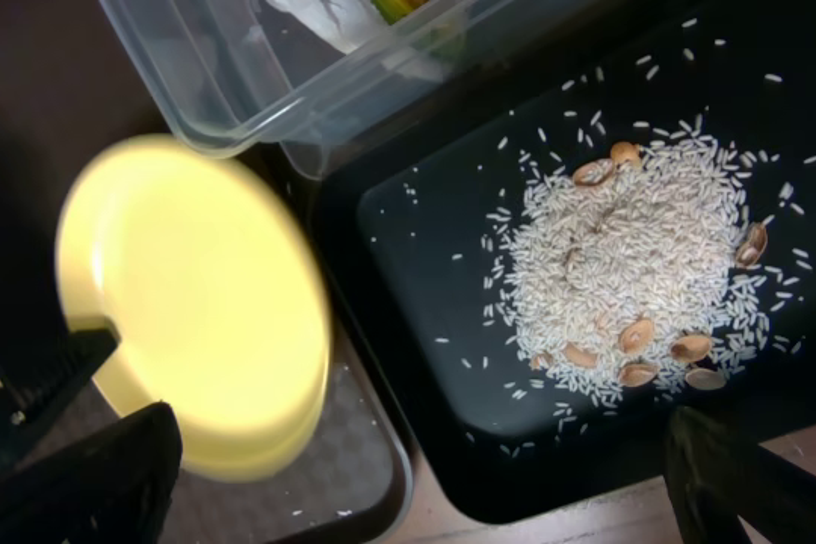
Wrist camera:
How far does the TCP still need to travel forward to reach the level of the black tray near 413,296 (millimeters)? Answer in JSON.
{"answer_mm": 163}

